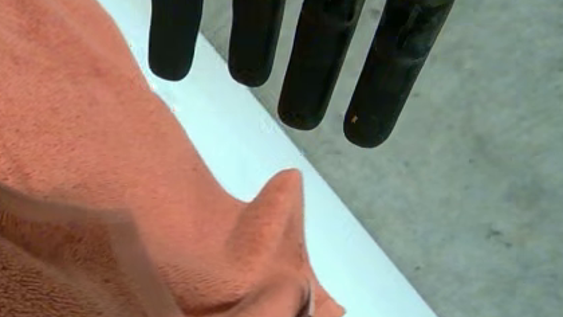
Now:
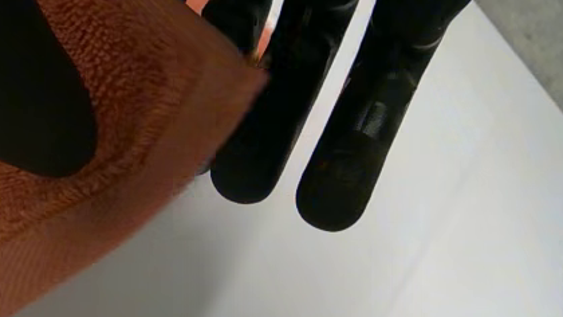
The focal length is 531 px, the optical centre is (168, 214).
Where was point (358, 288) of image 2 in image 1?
out of view
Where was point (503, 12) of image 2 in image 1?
[447, 309]
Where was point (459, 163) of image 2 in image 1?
out of view
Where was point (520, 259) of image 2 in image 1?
out of view
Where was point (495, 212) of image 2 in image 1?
out of view
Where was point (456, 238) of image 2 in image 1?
out of view
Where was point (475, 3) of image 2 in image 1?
[421, 298]
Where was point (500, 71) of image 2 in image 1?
out of view
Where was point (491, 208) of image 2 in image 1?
out of view
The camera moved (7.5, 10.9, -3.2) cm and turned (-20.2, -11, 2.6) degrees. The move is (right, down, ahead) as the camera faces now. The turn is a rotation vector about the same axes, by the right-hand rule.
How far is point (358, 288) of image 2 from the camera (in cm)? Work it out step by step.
Same point in image 1: out of view, so can't triangulate
Depth by eye ≈ 27.5 cm
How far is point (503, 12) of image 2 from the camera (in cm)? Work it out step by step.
Same point in image 1: (447, 309)
Lens distortion: small
With the camera's turn undone = (447, 309) rotated by (20.2, 11, -2.6) degrees = (596, 102)
Shift in x = 596 - 503 = 93 px
Pixels from centre = 596 - 168 = 428 px
Depth = (focal length · move right - pixels from centre · move ahead) / shift = (531 · 7.5 - 428 · (-3.2)) / 93 = (3982.5 - (-1369.6)) / 93 = 5352.1 / 93 = 57.5 cm
